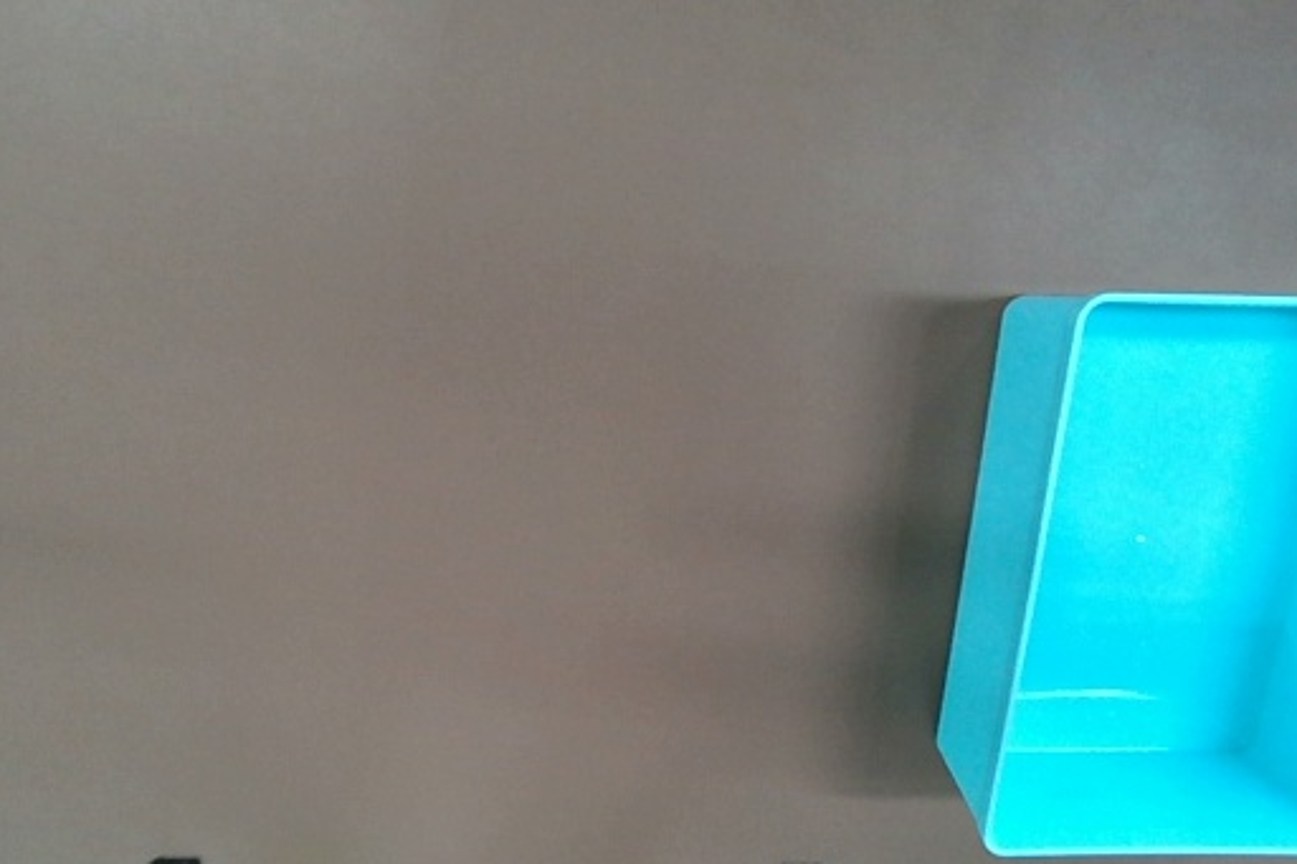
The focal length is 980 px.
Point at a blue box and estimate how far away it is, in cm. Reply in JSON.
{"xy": [1158, 690], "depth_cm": 64.9}
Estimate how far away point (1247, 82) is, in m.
0.54
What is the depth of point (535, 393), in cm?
58.0
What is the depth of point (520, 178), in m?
0.54
